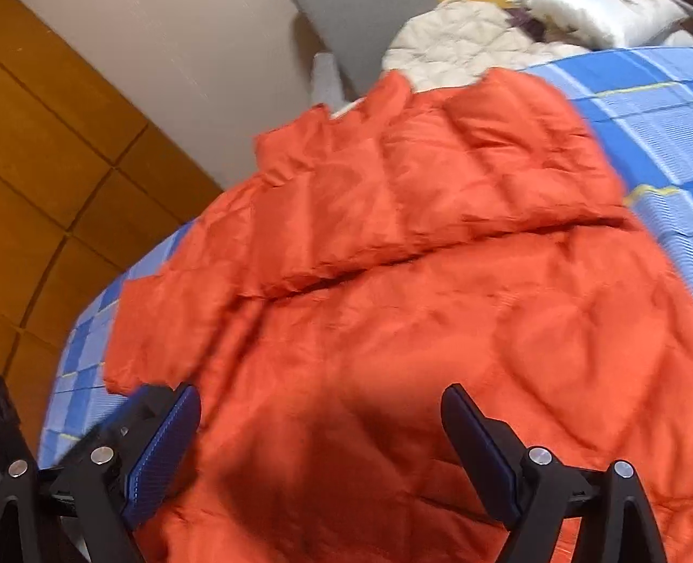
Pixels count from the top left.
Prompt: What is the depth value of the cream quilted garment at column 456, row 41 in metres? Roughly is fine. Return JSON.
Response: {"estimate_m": 0.64}

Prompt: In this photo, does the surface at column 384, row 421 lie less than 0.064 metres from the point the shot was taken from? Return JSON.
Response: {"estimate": false}

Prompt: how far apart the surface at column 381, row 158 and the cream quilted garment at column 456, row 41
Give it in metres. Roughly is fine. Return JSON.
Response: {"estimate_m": 0.67}

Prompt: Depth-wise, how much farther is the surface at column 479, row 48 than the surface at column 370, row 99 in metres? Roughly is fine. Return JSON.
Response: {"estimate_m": 0.28}

